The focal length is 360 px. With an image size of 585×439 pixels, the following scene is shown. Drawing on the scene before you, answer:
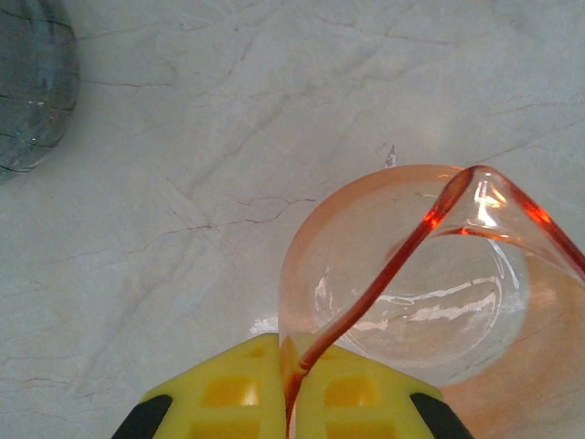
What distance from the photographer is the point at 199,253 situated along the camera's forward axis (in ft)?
0.573

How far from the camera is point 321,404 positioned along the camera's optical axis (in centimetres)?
6.1

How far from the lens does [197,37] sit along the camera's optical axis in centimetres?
15.8

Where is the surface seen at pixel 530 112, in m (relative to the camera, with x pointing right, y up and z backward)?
(0.102, 0.045, -0.148)

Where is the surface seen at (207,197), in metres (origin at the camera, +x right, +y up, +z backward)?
(-0.037, 0.011, -0.170)

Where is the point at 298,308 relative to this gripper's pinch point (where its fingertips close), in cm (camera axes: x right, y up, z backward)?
(0.5, -0.7, -8.0)

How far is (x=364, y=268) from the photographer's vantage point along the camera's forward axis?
16.4 centimetres

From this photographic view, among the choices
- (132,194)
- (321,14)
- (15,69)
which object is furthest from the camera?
(132,194)

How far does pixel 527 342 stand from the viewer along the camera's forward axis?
0.535ft

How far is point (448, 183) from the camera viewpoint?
0.514 ft

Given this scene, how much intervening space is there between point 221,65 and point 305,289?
10.9 centimetres

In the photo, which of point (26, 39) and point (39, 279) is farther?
point (39, 279)

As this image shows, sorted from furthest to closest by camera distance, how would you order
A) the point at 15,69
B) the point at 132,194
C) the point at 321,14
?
the point at 132,194 > the point at 321,14 > the point at 15,69

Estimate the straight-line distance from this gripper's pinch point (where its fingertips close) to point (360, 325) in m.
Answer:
0.083

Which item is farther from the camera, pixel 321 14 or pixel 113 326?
pixel 113 326

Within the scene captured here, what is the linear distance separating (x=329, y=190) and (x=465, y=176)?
0.059 m

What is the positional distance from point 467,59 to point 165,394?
0.529 ft

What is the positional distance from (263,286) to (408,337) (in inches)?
2.81

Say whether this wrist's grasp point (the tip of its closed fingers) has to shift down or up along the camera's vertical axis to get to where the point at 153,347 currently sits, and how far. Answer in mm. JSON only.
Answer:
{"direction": "down", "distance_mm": 31}

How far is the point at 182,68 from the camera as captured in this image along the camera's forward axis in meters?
0.161

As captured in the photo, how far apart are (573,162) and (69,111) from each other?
215mm

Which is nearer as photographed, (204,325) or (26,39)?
(26,39)

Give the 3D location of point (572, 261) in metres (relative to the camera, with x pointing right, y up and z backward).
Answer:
(0.125, -0.018, -0.156)

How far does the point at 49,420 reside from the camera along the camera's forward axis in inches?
7.92

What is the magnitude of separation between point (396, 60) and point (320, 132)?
0.043 m

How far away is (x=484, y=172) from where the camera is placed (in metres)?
0.154

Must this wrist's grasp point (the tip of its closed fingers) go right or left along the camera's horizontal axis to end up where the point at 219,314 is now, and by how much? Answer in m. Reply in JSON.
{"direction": "left", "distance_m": 0.034}
